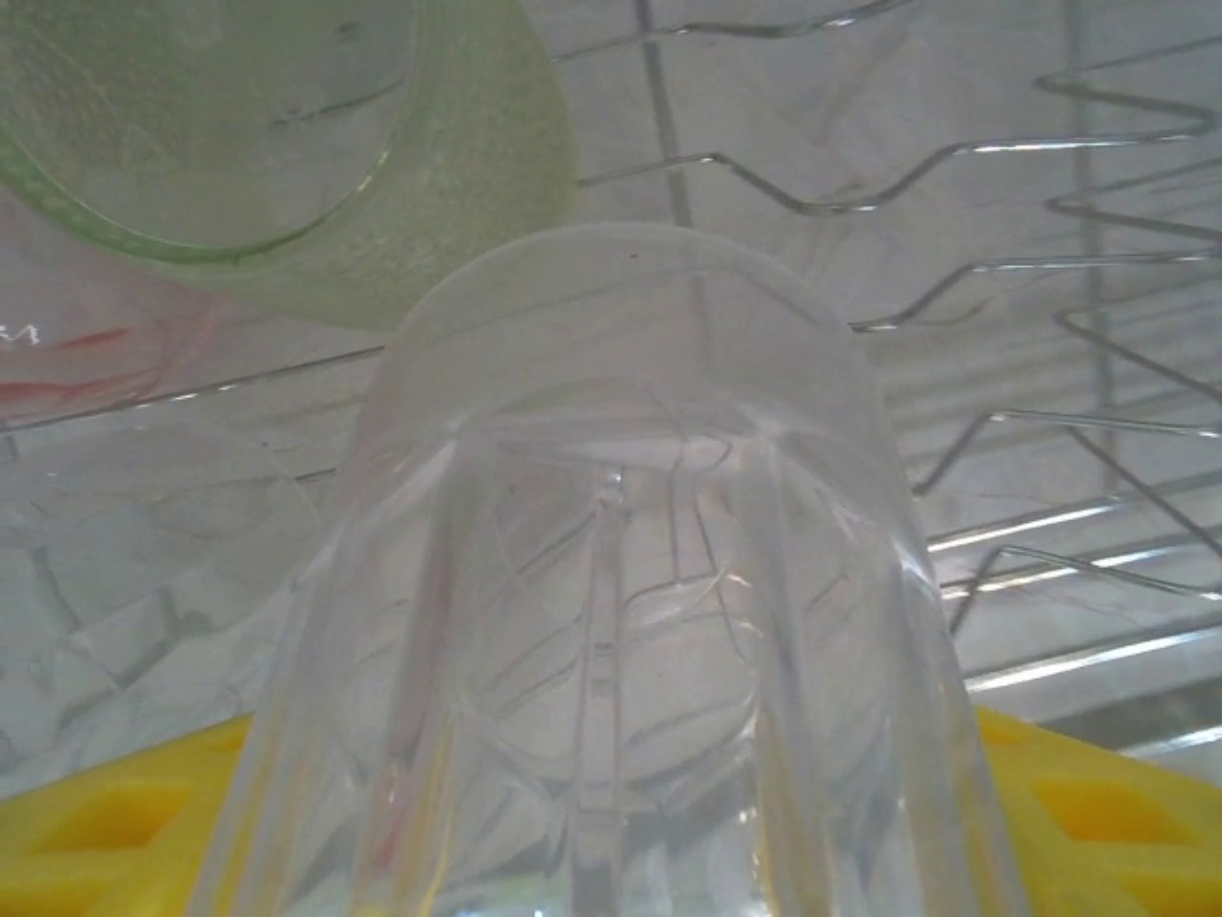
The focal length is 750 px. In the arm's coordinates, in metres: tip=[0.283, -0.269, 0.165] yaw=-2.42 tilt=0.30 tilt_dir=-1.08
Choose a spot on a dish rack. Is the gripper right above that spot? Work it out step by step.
Dish rack: pixel (1024, 268)
Going straight down, the gripper lands at: (569, 499)
Gap right in the picture ≈ 0.141 m
Gap up in the picture ≈ 0.071 m
Picture right, in the arm's axes = (cos(yaw), sin(yaw)) = (cos(-2.42), sin(-2.42)) = (-0.751, -0.661)
Picture up, in the arm's axes = (-sin(yaw), cos(yaw)) = (0.661, -0.751)
Move = gap right × picture right + gap up × picture up = 0.141 × (-0.751, -0.661) + 0.071 × (0.661, -0.751) = (-0.059, -0.147) m
Target = tip + move = (0.283, -0.269) + (-0.059, -0.147) = (0.224, -0.416) m
Length of the move = √((-0.059)² + (-0.147)²) = 0.158 m
Lined up (within 0.02 m)? 0.158 ≥ 0.02, so no
